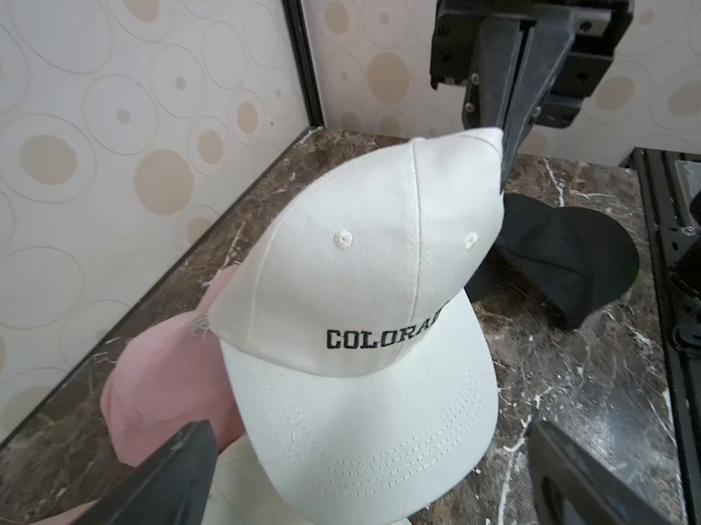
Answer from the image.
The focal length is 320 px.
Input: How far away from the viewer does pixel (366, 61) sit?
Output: About 72.8 centimetres from the camera.
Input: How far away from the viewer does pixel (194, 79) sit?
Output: About 57.5 centimetres from the camera.
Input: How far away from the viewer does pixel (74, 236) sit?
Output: About 47.8 centimetres from the camera.
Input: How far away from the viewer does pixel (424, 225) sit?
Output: About 13.7 centimetres from the camera.
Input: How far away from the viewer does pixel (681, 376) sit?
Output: About 35.1 centimetres from the camera.
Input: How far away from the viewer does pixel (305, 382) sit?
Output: About 17.5 centimetres from the camera.
